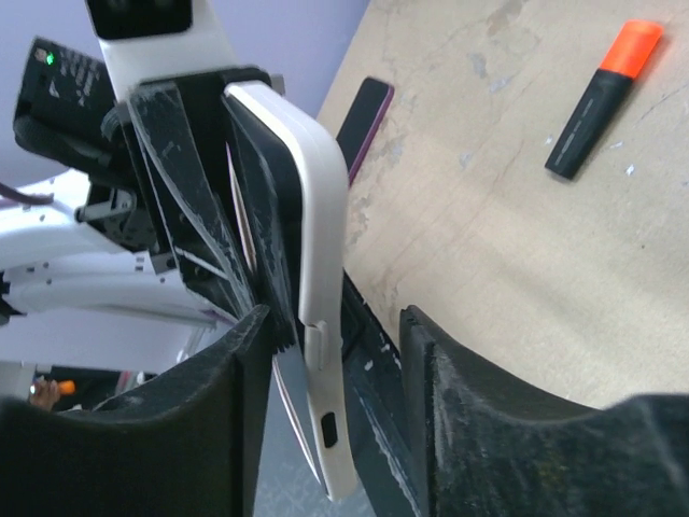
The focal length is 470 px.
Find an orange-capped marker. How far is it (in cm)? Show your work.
Pixel: (603, 96)
Edge pixels: (587, 87), (620, 107)
Apparent span = √((620 - 587)² + (107 - 87)²) = 39 px
Physical span ≈ 2.5 cm
Distance from the camera = focal length × physical span / apparent span = 470 × 2.5 / 39 = 30.1 cm
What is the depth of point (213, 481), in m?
0.080
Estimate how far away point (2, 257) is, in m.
0.393
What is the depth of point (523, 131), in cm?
37.7
